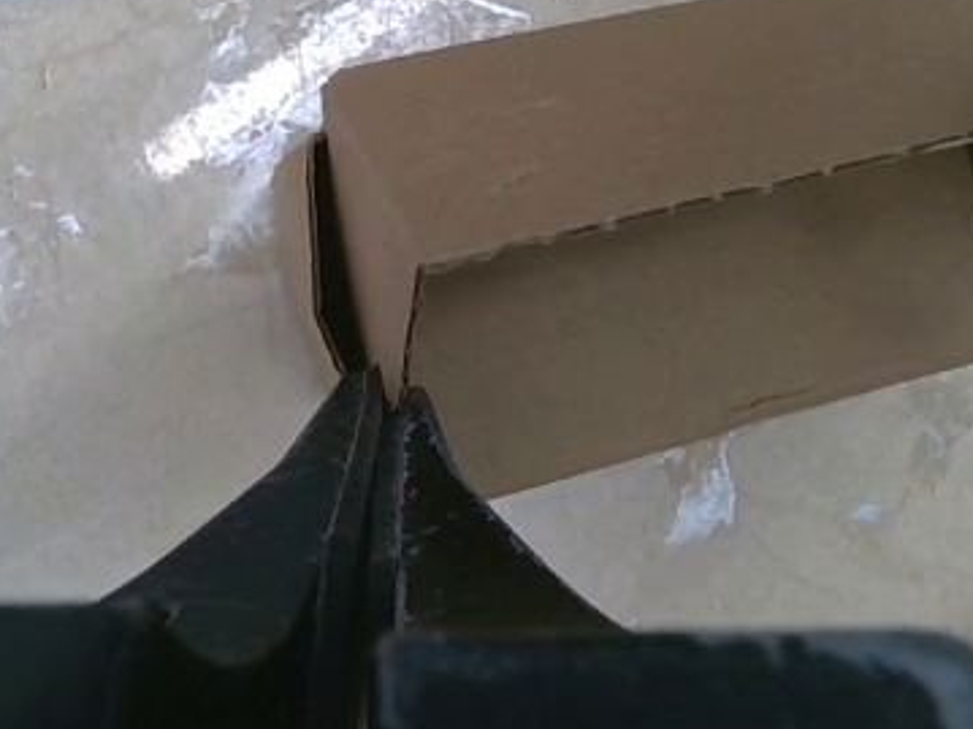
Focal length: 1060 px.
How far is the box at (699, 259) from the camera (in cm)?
16.8
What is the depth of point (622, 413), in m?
0.166
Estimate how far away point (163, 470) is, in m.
0.247
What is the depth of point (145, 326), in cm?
24.7
